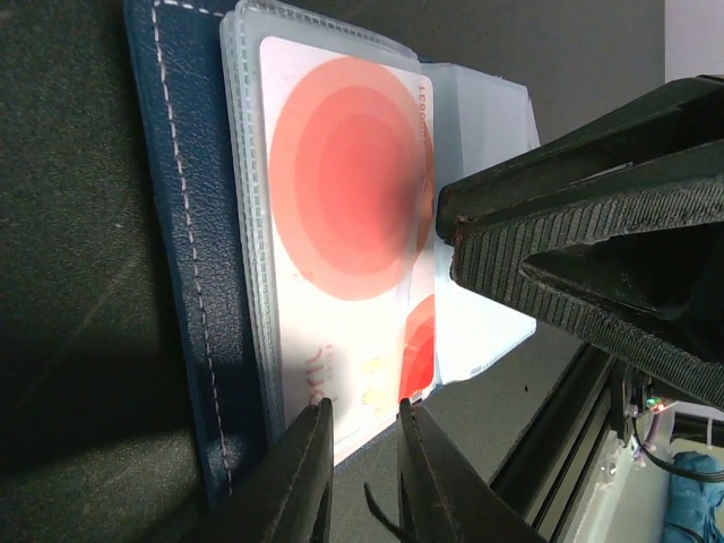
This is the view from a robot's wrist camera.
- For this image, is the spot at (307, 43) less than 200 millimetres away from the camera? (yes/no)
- Yes
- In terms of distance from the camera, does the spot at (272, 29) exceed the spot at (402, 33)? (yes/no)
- No
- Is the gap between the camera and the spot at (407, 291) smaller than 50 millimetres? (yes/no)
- No
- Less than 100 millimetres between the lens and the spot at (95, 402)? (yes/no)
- Yes
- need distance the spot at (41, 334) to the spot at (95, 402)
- Approximately 14 millimetres
